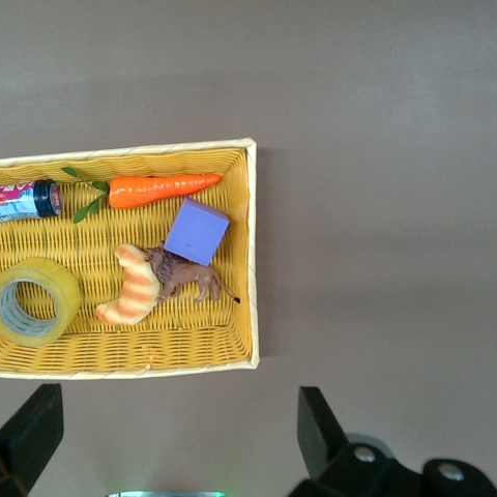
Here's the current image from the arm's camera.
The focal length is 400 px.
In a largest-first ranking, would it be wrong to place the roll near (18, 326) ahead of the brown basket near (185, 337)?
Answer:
yes
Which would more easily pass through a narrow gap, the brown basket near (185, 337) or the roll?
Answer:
the roll
